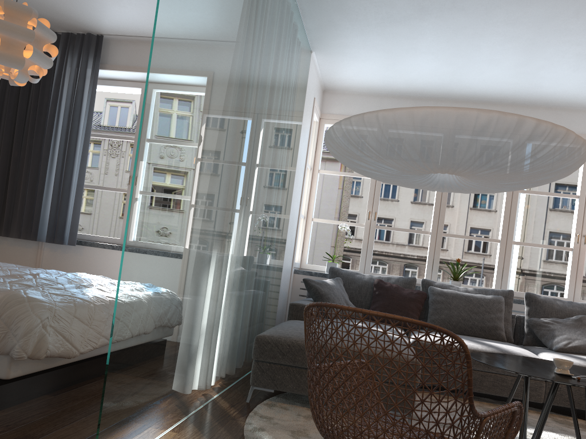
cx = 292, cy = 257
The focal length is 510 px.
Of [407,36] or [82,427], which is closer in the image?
[82,427]

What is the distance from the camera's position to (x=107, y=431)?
1.77 metres

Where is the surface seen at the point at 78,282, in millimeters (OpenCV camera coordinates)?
(-1327, 152, 3125)

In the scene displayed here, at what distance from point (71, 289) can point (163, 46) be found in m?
1.52

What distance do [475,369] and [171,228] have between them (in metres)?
2.61

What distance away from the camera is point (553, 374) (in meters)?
2.48

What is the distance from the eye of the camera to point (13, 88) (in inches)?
194

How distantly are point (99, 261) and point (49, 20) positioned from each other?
227 centimetres

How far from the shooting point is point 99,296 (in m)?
2.83

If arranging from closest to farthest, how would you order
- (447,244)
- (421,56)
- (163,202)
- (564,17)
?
(163,202) < (564,17) < (421,56) < (447,244)

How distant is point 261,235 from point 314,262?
196 ft

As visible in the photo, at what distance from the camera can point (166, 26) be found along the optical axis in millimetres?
1814

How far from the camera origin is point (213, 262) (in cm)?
266

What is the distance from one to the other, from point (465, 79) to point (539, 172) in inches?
97.1

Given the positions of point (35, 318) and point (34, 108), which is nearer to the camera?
point (35, 318)

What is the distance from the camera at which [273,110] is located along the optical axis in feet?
11.4

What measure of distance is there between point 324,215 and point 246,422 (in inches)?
2405

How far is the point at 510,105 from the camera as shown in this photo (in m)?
5.19

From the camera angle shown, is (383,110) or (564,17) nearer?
(383,110)

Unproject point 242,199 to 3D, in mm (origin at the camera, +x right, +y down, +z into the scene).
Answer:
(-303, -349, 3026)

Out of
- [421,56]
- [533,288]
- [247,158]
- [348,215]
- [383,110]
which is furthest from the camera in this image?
[348,215]

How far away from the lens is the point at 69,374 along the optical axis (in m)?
2.80

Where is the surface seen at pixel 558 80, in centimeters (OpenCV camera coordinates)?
(237, -158, 451)
